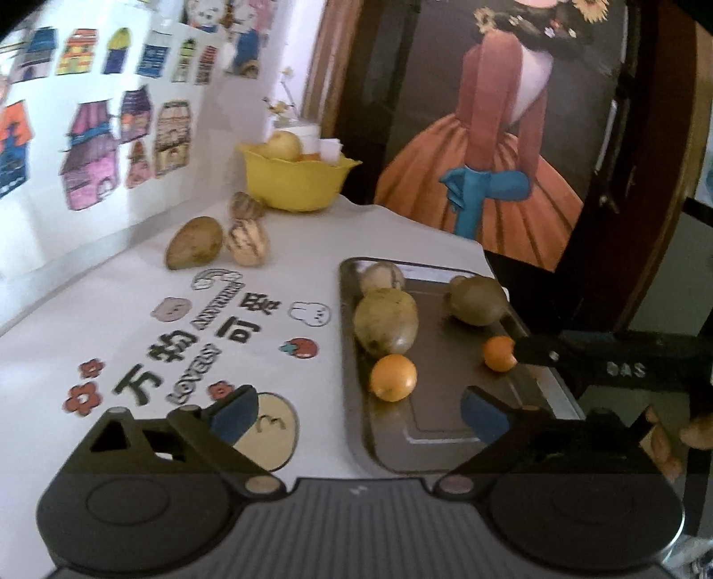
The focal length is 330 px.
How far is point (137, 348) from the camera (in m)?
0.216
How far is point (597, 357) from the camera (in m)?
0.141
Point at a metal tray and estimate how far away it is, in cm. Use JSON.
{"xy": [419, 435], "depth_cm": 21.4}
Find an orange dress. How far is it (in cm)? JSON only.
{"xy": [530, 230], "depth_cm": 84.7}
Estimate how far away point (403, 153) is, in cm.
80.2
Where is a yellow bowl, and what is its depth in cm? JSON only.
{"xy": [303, 185], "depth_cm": 49.4}
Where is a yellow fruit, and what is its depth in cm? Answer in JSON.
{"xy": [392, 381], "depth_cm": 22.4}
